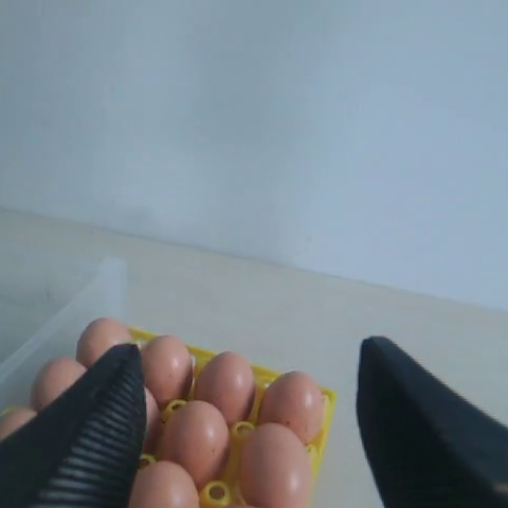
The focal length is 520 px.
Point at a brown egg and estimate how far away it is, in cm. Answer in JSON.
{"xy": [276, 468], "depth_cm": 29.9}
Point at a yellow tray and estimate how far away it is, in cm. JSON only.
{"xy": [219, 492], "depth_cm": 30.6}
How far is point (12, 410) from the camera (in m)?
0.323
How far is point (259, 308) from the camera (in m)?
0.547
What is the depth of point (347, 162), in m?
0.550
